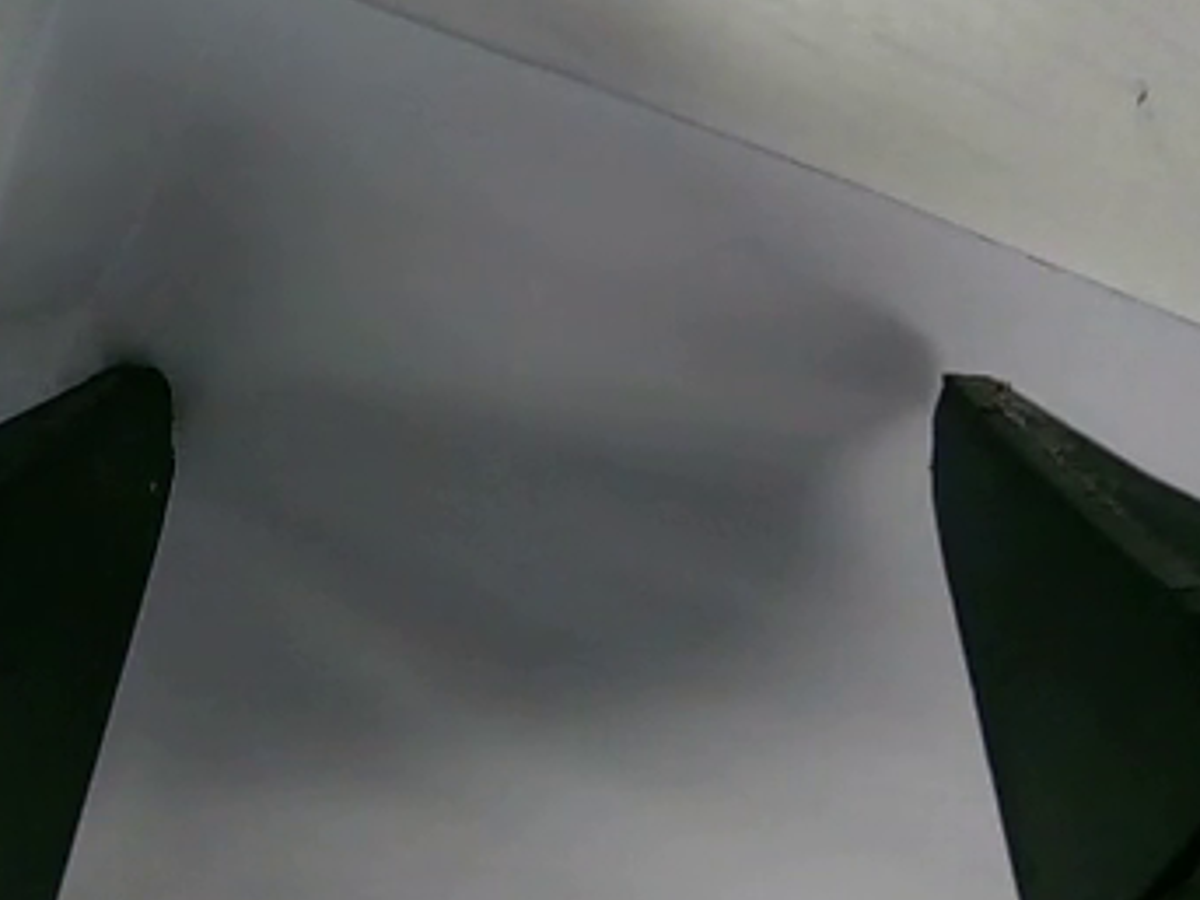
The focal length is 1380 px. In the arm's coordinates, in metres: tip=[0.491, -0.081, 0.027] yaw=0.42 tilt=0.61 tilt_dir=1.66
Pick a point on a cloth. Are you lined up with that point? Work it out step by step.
Cloth: pixel (551, 583)
Spot straight below the gripper: (527, 364)
Error right in the picture: about 0.003 m
Error up in the picture: about -0.030 m
Picture right, in the arm's axes = (cos(yaw), sin(yaw)) = (cos(0.42), sin(0.42)) = (0.913, 0.408)
Picture up, in the arm's axes = (-sin(yaw), cos(yaw)) = (-0.408, 0.913)
Move = error right * picture right + error up * picture up = 0.003 * (0.913, 0.408) + (-0.030) * (-0.408, 0.913) = (0.015, -0.026) m
New position = tip + move = (0.491, -0.081) + (0.015, -0.026) = (0.506, -0.107) m
Length of the move = sqrt(0.015^2 + (-0.026)^2) = 0.030 m
Lined up (within 0.02 m)? 0.030 >= 0.02, so no
